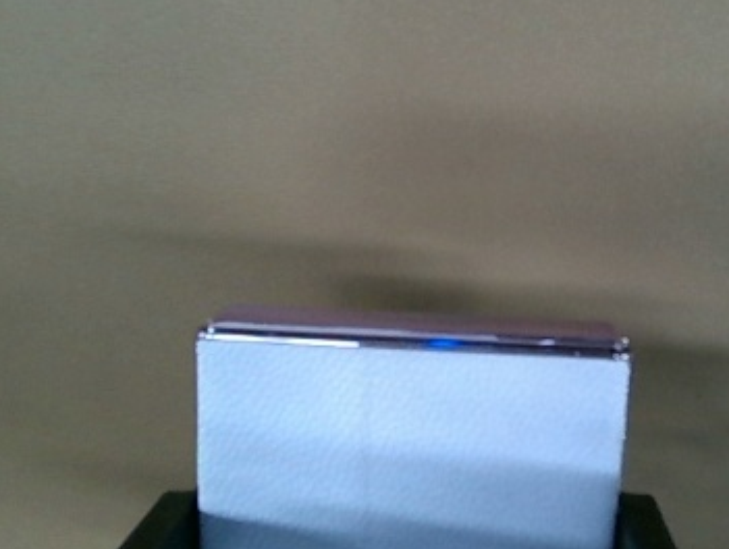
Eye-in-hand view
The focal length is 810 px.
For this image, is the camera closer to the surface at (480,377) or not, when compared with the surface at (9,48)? yes
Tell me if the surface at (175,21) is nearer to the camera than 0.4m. yes
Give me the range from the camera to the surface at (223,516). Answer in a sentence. The photo places the surface at (223,516) at a depth of 0.145m.
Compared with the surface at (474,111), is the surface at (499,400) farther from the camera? no
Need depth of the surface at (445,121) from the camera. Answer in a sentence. The camera sees the surface at (445,121) at a depth of 0.184m.
